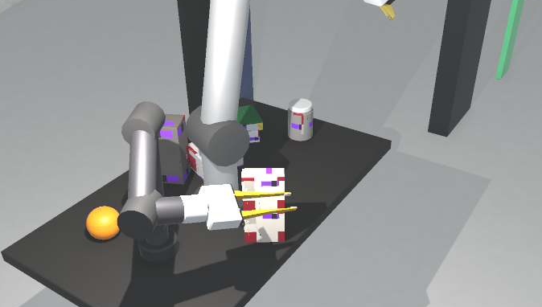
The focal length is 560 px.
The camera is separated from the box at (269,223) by 1.22 m.
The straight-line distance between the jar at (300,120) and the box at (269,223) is 0.44 m.
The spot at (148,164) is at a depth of 1.00 m.
